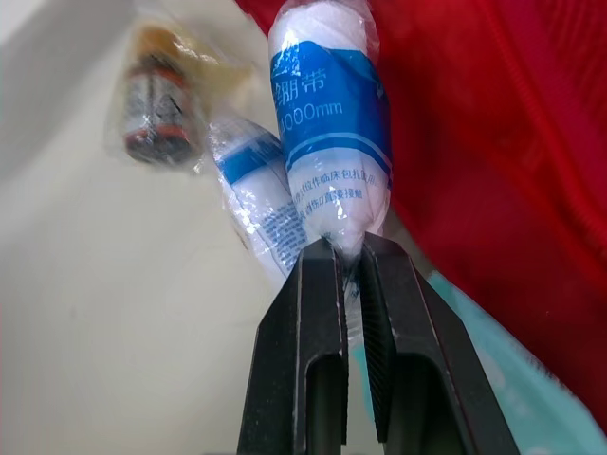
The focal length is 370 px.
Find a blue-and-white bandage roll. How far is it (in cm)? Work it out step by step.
Pixel: (332, 123)
Edges: (279, 136), (388, 119)
Size in the image = sqrt((388 - 279)^2 + (136 - 119)^2) = 110 px
Real size: about 3.3 cm
Depth = focal length * real size / size in the image = 370 * 3.3 / 110 = 11.1 cm
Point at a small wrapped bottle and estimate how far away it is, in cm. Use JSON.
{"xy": [156, 94], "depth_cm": 16.3}
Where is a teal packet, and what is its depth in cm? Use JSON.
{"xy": [492, 351], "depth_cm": 10.6}
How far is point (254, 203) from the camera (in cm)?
12.7
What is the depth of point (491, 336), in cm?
10.7
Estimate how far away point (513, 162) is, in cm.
11.9
